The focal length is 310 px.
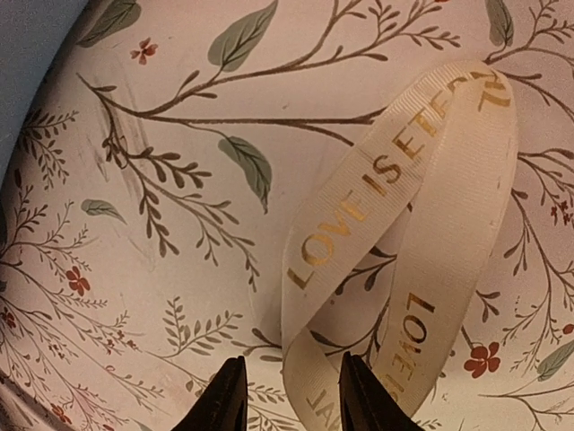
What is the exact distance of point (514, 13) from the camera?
0.078 meters

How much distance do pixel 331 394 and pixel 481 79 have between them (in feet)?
0.405

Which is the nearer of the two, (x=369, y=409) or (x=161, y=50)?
(x=369, y=409)

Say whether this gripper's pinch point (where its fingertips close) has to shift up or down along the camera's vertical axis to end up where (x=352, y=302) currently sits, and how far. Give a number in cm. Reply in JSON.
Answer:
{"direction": "up", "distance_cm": 2.2}

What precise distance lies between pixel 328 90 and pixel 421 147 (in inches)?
1.39

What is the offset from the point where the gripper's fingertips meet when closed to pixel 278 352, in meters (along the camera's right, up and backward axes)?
(-0.005, 0.000, -0.014)

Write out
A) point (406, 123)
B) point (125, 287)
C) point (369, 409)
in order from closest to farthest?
1. point (369, 409)
2. point (406, 123)
3. point (125, 287)

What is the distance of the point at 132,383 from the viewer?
119mm

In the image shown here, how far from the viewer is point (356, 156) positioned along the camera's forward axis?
0.094m

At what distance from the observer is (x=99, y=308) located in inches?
4.49

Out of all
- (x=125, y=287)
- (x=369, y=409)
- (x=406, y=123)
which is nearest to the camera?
(x=369, y=409)

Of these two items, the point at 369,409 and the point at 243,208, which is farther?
the point at 243,208

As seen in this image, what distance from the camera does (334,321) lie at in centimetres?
10.3

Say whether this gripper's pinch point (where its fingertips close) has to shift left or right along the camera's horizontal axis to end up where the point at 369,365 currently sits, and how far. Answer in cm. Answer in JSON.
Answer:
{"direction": "right", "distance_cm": 2.9}

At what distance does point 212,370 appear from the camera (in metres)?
0.112

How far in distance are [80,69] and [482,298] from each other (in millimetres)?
186

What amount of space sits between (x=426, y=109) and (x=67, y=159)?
0.459ft

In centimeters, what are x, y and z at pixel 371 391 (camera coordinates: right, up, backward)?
(2.1, -4.6, -6.8)

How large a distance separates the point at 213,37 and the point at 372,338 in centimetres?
12.1

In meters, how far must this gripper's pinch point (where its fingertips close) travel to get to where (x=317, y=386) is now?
0.020

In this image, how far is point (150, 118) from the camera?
99mm

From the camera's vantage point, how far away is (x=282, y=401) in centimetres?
11.1

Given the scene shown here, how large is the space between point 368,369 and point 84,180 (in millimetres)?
124

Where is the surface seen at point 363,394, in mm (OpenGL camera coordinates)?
(19, -46, -67)

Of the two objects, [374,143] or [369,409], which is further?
[374,143]

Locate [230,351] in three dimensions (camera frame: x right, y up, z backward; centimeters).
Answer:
(-2.2, -5.3, -10.9)

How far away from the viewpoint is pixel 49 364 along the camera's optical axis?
0.127 metres
